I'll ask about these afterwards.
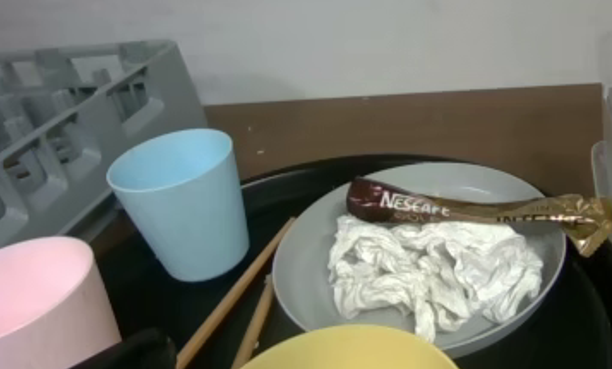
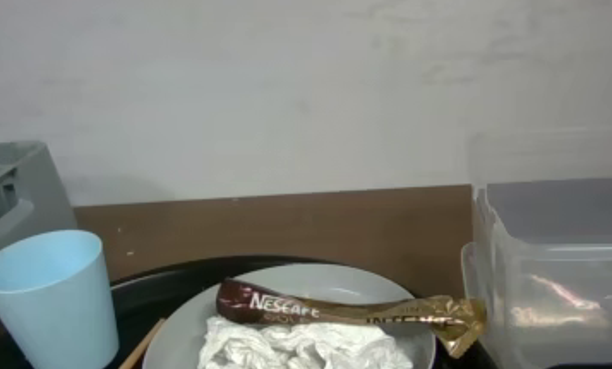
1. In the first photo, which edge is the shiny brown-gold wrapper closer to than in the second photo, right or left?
right
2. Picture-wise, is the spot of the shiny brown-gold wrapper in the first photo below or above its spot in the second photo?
above
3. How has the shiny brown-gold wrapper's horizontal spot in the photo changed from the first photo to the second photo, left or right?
left
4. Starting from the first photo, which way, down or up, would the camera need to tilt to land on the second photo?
up
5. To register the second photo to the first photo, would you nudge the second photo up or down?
up
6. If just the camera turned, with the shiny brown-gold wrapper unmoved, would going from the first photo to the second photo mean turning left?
no
